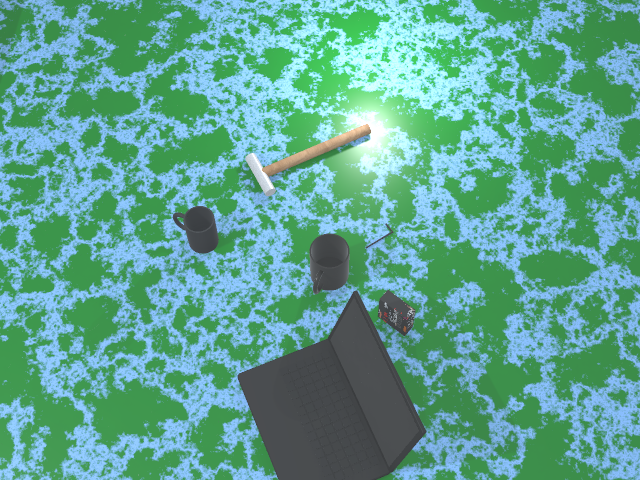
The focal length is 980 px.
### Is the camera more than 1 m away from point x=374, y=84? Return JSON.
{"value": true}

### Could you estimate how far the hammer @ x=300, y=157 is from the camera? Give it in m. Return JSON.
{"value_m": 2.28}

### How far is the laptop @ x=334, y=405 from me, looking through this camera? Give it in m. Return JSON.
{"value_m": 2.00}

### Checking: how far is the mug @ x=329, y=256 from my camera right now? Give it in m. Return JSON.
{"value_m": 2.18}

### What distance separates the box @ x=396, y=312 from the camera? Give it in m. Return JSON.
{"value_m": 2.02}

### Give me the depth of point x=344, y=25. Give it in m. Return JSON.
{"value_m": 2.51}

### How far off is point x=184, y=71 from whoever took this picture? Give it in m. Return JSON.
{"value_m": 2.44}

